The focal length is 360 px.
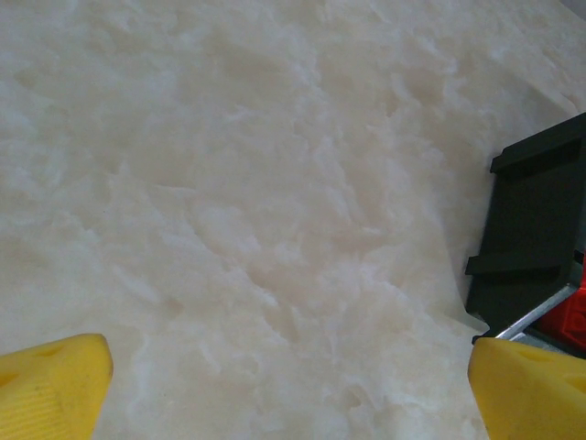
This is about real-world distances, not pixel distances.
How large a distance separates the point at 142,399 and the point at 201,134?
152 mm

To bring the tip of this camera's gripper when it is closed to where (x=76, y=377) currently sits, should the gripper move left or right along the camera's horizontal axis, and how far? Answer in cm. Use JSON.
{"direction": "left", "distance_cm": 4.8}

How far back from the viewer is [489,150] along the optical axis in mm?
300

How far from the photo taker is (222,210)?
218mm

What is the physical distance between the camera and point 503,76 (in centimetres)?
32.6

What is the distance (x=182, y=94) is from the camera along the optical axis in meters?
0.225

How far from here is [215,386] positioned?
0.195 m

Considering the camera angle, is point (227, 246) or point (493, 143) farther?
point (493, 143)

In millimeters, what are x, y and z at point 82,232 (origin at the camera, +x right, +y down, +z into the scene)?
(-109, 5, 191)

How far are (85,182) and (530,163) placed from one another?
29.4 centimetres

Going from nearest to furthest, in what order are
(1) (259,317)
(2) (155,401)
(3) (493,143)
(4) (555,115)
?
(2) (155,401) → (1) (259,317) → (3) (493,143) → (4) (555,115)

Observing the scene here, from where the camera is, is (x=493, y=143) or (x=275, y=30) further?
(x=493, y=143)

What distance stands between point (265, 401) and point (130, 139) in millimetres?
169

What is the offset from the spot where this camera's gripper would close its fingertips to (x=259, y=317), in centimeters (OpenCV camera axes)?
(-1.7, 2.1, 11.7)

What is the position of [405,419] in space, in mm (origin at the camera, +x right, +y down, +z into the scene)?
(75, 124, 226)

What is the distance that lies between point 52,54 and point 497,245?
309 mm

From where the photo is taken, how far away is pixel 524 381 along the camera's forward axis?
0.244 feet

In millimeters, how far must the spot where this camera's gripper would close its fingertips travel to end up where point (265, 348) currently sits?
122

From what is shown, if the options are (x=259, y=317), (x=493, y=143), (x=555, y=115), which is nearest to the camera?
(x=259, y=317)

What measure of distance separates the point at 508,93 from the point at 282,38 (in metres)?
0.215

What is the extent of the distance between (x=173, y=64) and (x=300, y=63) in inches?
3.49

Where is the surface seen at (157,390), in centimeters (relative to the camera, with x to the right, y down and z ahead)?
(-6.8, 8.7, 18.6)

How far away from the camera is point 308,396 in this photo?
210mm

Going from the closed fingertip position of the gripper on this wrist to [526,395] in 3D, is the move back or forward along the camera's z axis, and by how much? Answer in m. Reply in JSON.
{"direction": "back", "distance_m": 0.020}

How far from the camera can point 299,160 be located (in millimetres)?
241

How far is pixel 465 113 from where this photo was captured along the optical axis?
0.300 m
